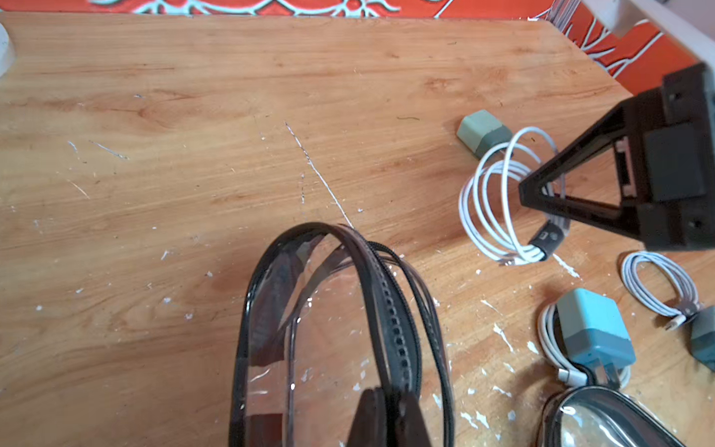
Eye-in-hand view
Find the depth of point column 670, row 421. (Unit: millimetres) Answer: 218 mm
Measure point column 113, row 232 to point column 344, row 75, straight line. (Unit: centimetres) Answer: 26.8 cm
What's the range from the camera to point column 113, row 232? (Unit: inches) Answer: 9.7 in
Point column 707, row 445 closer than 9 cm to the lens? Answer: no
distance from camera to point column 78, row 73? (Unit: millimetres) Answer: 328 mm
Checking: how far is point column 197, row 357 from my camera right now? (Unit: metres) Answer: 0.210 m
